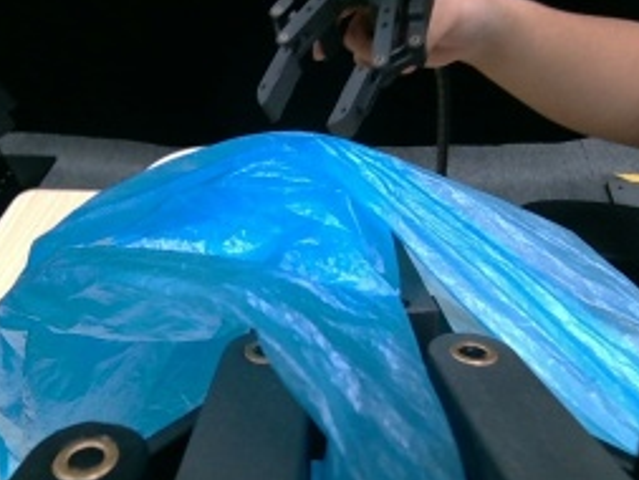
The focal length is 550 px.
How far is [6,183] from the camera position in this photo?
1748mm

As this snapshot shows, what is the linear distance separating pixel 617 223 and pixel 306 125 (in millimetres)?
991

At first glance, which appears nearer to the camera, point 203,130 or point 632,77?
point 632,77

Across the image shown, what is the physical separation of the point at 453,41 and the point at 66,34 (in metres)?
1.370

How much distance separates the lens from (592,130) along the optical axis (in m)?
0.497

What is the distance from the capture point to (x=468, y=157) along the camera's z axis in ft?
5.526

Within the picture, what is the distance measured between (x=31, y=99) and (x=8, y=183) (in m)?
0.293

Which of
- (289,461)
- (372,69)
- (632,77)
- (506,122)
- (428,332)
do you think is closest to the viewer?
(289,461)

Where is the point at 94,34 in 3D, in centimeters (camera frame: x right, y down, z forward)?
(-59.9, -54.8, 142.5)

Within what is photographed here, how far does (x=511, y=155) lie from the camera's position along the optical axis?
1.683 metres

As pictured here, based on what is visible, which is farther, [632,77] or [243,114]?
[243,114]

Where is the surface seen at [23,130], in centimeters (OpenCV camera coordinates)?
(-98.9, -36.8, 177.8)

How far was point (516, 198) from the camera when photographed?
1555 millimetres

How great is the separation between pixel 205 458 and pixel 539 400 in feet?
0.130

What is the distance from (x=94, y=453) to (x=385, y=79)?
0.287m

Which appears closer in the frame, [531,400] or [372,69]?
[531,400]

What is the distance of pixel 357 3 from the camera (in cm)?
34.7

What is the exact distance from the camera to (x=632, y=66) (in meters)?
0.458

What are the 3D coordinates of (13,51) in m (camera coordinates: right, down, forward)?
(-0.879, -0.542, 1.526)

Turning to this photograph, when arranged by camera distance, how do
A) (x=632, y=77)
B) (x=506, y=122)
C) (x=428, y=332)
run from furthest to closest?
(x=506, y=122)
(x=632, y=77)
(x=428, y=332)

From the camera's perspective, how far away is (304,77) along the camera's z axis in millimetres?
1360

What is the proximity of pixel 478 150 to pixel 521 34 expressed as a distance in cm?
133.3

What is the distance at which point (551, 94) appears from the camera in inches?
18.14
